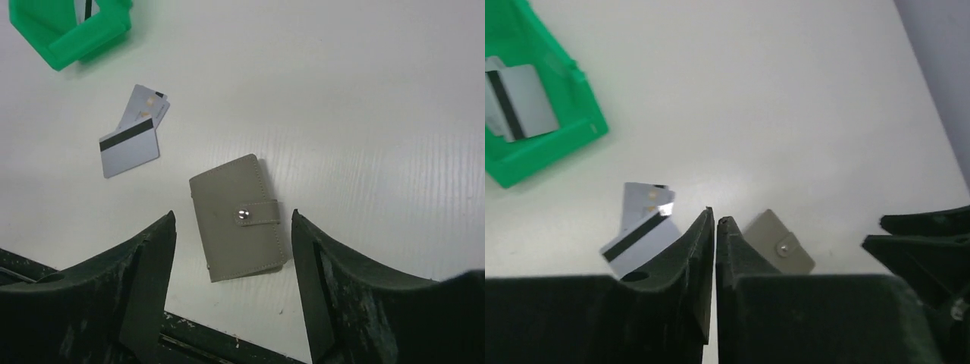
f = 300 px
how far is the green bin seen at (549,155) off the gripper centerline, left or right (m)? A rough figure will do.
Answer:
left 0.18 m
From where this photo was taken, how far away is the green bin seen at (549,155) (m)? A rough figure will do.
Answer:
0.31 m
